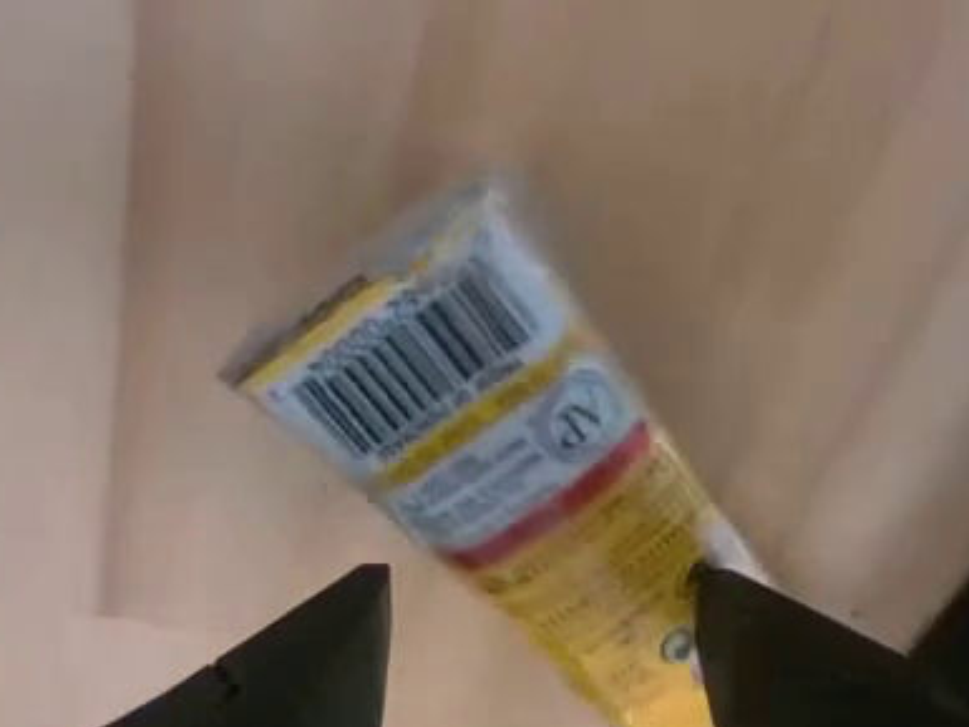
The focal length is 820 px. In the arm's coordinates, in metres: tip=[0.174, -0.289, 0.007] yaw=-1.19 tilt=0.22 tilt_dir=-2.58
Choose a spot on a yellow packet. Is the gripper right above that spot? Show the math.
Yellow packet: pixel (494, 466)
Spot straight below the gripper: (562, 597)
Gap right in the picture ≈ -0.010 m
Gap up in the picture ≈ 0.024 m
Picture right, in the arm's axes = (cos(yaw), sin(yaw)) = (cos(-1.19), sin(-1.19)) = (0.372, -0.928)
Picture up, in the arm's axes = (-sin(yaw), cos(yaw)) = (0.928, 0.372)
Move = gap right × picture right + gap up × picture up = -0.010 × (0.372, -0.928) + 0.024 × (0.928, 0.372) = (0.019, 0.018) m
Goal = tip + move = (0.174, -0.289) + (0.019, 0.018) = (0.193, -0.271) m
Distance to move = √(0.019² + 0.018²) = 0.026 m
Lined up (within 0.02 m)? 0.026 ≥ 0.02, so no
